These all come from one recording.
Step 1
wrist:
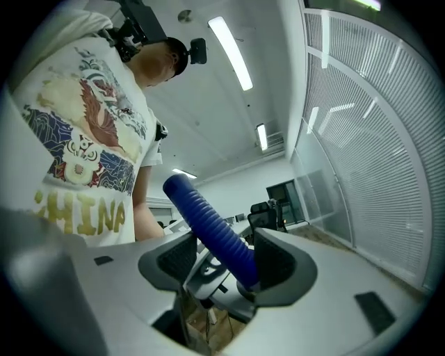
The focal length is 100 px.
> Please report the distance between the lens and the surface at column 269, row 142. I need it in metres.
approx. 3.54 meters
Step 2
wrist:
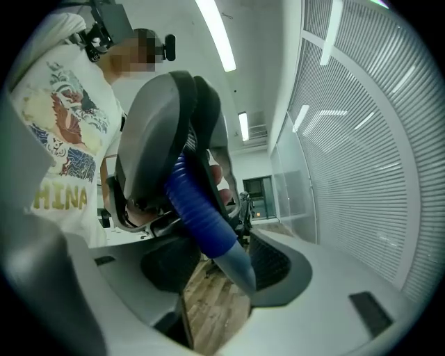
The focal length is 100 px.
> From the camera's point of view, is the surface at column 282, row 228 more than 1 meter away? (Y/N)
Y
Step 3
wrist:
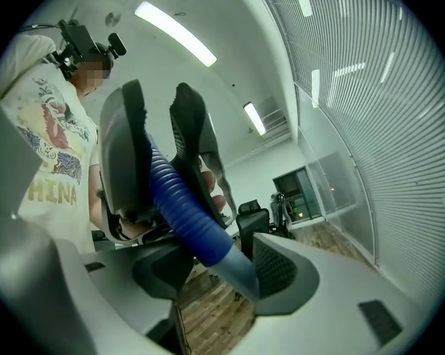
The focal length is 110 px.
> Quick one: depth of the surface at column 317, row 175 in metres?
approx. 2.27 meters
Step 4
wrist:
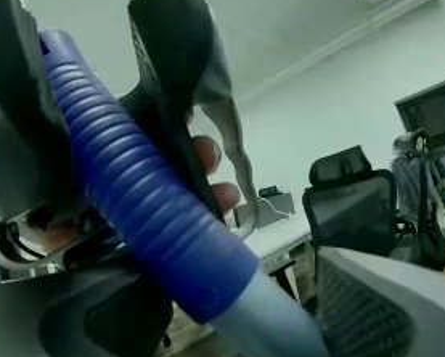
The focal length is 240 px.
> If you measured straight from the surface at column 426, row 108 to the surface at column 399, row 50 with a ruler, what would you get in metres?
approx. 0.90 meters
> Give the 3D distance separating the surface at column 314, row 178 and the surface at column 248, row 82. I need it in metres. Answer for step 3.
approx. 3.02 meters
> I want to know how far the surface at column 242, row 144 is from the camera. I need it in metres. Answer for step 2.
approx. 4.14 meters
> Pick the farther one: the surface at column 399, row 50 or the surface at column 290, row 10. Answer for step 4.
the surface at column 290, row 10
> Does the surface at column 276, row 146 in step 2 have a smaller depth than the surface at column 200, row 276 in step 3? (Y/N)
N
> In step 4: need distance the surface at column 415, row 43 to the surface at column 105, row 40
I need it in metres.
approx. 4.32 meters
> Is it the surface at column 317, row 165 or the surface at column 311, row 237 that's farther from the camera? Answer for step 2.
the surface at column 311, row 237
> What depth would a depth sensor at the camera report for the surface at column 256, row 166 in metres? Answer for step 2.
approx. 4.12 meters
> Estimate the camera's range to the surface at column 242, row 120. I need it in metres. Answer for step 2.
approx. 2.31 meters
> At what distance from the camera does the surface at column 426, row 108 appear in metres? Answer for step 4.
approx. 2.59 meters
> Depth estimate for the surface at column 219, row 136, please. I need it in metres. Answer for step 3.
approx. 3.67 meters
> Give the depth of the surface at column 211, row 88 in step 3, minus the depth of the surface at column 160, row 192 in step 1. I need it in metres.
-2.29 meters
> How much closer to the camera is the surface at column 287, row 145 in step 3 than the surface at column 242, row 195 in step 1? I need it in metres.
1.03 meters
